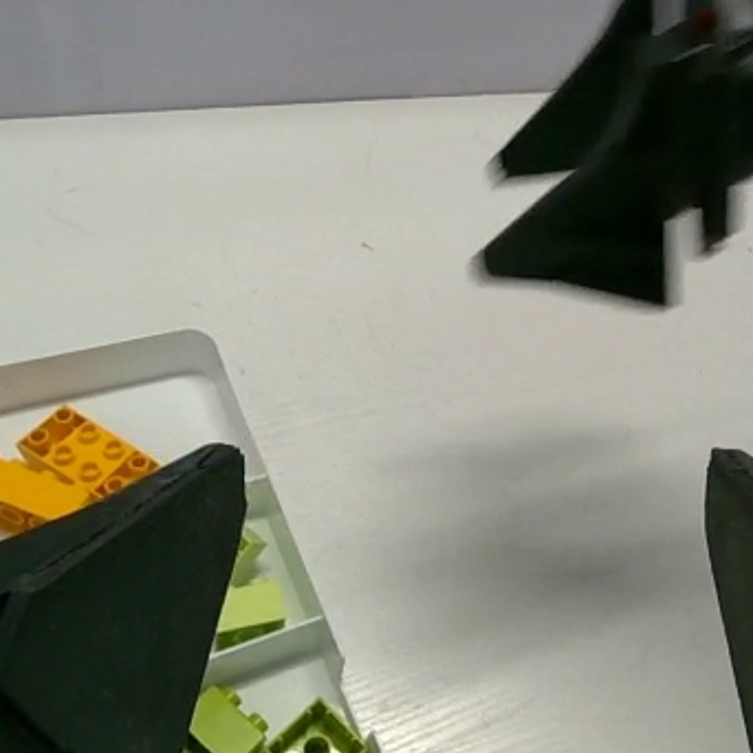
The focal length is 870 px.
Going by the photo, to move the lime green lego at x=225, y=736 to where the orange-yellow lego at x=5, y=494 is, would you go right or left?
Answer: left
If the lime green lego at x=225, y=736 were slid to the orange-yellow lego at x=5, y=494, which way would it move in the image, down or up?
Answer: up
